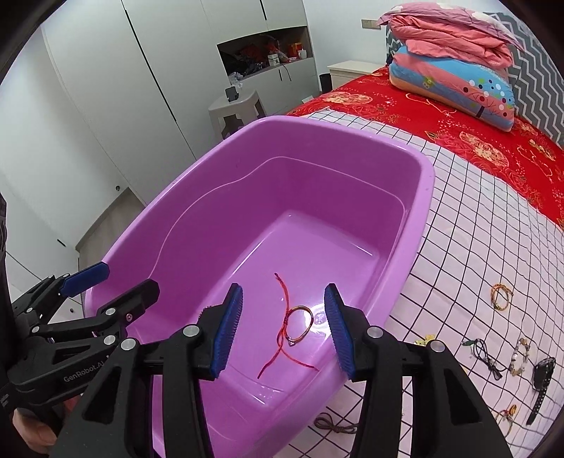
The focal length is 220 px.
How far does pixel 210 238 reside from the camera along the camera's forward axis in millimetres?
304

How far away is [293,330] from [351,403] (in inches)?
5.45

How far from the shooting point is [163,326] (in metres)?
0.27

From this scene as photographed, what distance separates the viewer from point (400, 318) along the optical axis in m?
0.27

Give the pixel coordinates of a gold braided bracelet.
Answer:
[501, 296]

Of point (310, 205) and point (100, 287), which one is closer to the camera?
point (100, 287)

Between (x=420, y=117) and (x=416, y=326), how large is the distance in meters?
0.72

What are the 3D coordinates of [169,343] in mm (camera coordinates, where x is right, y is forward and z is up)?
(-45, 69, -40)

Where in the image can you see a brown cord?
(330, 425)

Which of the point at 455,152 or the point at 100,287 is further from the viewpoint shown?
the point at 455,152

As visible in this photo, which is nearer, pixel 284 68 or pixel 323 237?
pixel 323 237

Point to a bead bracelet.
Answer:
(520, 355)

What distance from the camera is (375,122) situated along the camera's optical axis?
57.0 centimetres

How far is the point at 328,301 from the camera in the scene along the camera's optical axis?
11.4cm

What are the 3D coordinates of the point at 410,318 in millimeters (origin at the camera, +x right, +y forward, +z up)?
(186, 264, -115)

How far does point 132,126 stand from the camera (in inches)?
38.99

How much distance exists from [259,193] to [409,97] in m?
0.88

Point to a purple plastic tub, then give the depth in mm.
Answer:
(424,197), 152 mm

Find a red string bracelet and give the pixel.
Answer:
[288, 330]

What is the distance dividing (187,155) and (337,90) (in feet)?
3.77

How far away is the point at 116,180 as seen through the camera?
1518 millimetres

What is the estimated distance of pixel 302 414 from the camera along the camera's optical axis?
8.9cm

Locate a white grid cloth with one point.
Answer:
(476, 229)
